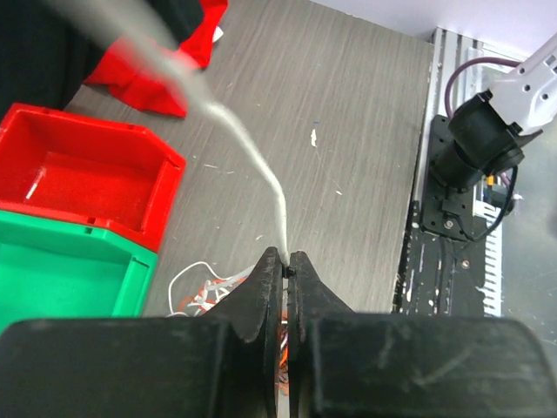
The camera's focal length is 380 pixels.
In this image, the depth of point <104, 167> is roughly 46.5 cm.
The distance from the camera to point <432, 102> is 58.9 cm.
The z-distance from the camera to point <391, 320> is 3.4 cm.
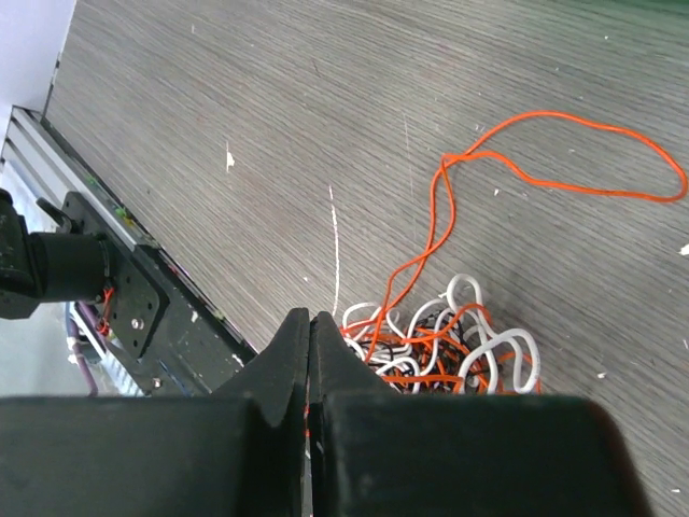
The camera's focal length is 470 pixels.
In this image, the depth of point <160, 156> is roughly 39.4 cm.
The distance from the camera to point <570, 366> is 21.4 cm.
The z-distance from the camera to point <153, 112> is 40.0 cm.
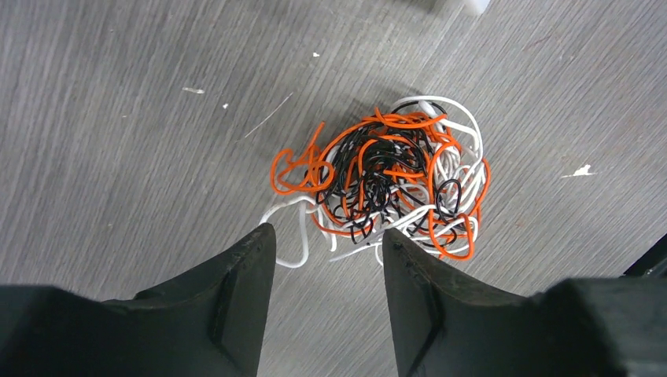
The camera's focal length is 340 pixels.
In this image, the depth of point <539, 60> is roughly 19.0 cm.
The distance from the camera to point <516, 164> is 21.6 cm.
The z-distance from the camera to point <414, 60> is 18.4 cm.
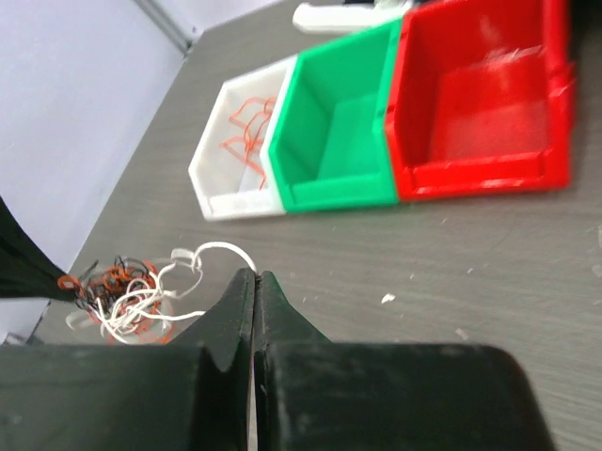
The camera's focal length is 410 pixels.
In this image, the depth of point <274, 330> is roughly 8.8 cm.
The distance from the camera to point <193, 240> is 53.2 cm.
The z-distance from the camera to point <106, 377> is 3.1 cm.
